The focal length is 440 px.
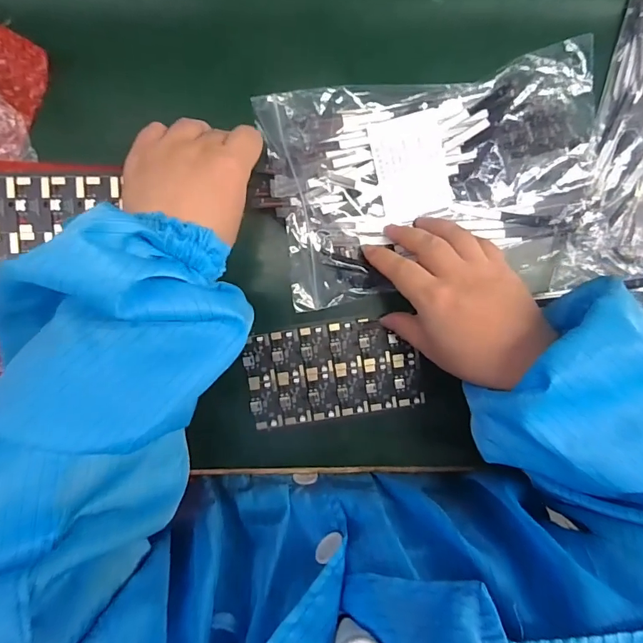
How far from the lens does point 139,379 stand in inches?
8.36

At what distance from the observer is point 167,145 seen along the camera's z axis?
0.26 m

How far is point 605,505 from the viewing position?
24.0 centimetres

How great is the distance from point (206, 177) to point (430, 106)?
0.580ft

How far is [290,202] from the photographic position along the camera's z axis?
1.037 ft

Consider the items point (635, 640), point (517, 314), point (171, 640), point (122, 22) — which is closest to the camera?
point (635, 640)

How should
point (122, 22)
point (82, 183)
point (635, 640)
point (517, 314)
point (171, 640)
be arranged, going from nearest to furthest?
1. point (635, 640)
2. point (171, 640)
3. point (517, 314)
4. point (82, 183)
5. point (122, 22)

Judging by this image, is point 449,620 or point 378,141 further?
point 378,141

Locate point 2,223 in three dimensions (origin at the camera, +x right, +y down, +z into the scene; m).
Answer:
(-0.213, -0.065, 0.296)

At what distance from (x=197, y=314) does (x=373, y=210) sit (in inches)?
6.66

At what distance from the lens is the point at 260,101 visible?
30.6cm

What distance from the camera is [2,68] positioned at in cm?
31.4

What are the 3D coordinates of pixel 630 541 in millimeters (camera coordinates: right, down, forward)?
(157, 112, 225)

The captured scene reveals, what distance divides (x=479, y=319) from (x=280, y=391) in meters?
0.16

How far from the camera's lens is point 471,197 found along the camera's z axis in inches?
12.81

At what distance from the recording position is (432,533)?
0.25 meters

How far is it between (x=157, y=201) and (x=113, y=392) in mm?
104

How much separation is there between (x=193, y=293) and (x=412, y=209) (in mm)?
185

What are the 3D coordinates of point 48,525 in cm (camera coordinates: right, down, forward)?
(-11.9, 8.9, 19.2)

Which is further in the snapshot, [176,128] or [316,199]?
[316,199]

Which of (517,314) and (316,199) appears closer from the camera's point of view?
(517,314)

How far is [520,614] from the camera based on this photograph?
0.20 m

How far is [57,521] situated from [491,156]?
0.33 m
